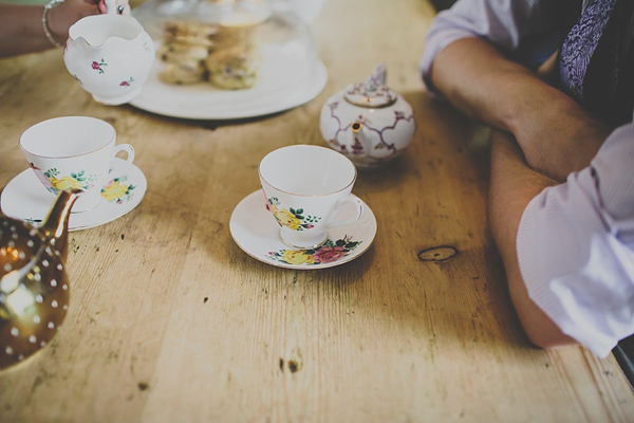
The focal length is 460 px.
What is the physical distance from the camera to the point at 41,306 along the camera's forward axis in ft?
1.35

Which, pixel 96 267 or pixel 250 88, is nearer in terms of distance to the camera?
pixel 96 267

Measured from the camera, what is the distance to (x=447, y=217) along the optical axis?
26.2 inches

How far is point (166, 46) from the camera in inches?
37.4

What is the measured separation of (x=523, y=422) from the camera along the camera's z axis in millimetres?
420

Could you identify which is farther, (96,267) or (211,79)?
(211,79)

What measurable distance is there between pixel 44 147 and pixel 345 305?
17.6 inches

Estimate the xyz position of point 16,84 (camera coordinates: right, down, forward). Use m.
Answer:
(-0.60, -0.25, 0.93)

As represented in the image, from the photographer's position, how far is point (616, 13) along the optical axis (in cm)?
62

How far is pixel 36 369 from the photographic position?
1.41 feet

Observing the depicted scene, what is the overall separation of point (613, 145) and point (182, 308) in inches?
18.3

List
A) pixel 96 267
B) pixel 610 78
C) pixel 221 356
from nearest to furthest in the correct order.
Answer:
pixel 221 356
pixel 96 267
pixel 610 78

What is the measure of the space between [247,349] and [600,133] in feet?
1.65

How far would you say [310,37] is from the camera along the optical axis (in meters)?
1.04

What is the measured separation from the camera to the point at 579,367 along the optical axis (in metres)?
0.47

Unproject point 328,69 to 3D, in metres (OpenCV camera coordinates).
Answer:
(0.03, -0.34, 1.10)

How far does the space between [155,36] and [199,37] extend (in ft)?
0.33

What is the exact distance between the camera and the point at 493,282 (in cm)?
56

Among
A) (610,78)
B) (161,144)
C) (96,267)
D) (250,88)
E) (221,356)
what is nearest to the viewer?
(221,356)

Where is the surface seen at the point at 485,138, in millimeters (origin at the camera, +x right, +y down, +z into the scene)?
(314, -137, 866)

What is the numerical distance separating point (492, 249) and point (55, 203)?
20.5 inches

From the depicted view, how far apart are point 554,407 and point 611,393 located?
0.21 ft

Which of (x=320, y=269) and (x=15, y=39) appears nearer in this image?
(x=320, y=269)
